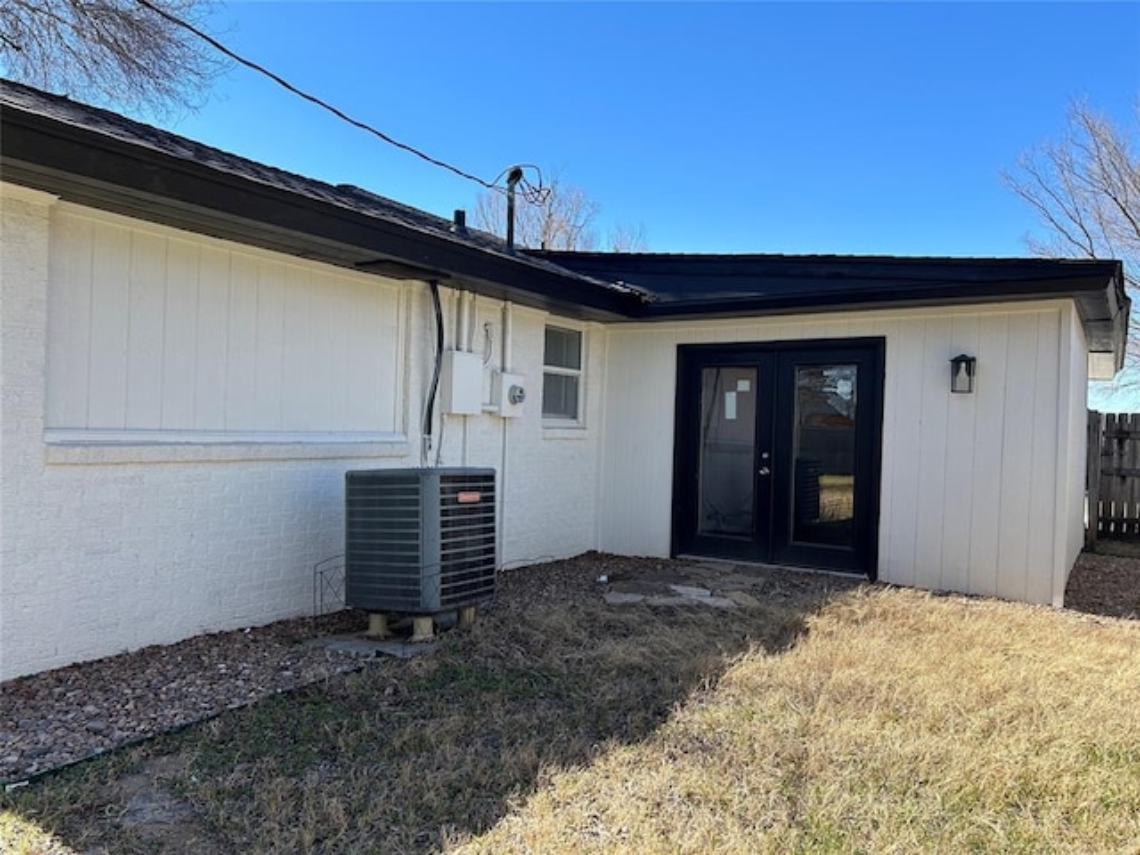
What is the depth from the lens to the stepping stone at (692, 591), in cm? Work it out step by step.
Edge pixels: (670, 589), (711, 594)
Real size parallel to the image plane ≈ 33.1 cm
Size in the image = √((711 - 670)² + (594 - 589)²) = 41 px
Focal length ≈ 810 px
Depth = focal length × real size / size in the image = 810 × 33.1 / 41 = 653.9 cm
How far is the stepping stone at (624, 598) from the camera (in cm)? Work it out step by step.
Edge pixels: (603, 596), (644, 600)
Real size parallel to the image plane ≈ 31.5 cm
Size in the image = √((644 - 603)² + (600 - 596)²) = 41 px
Depth = focal length × real size / size in the image = 810 × 31.5 / 41 = 622.3 cm
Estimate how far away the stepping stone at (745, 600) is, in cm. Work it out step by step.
Edge pixels: (728, 592), (755, 607)
Real size parallel to the image plane ≈ 23.2 cm
Size in the image = √((755 - 728)² + (607 - 592)²) = 31 px
Depth = focal length × real size / size in the image = 810 × 23.2 / 31 = 606.2 cm
